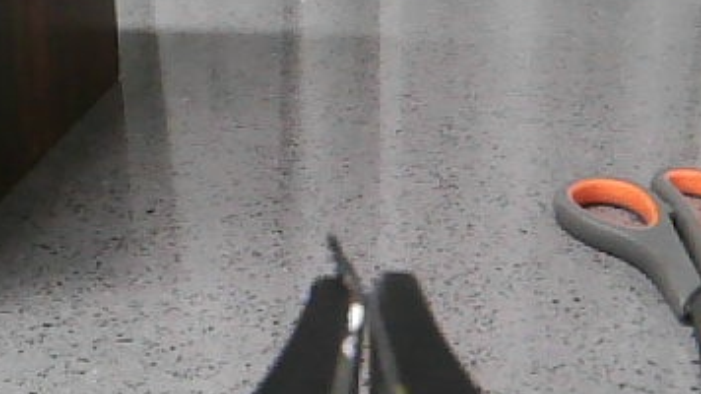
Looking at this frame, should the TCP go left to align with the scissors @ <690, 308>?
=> no
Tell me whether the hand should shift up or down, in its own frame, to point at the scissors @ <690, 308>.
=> down
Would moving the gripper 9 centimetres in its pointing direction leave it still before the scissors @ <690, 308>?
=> yes
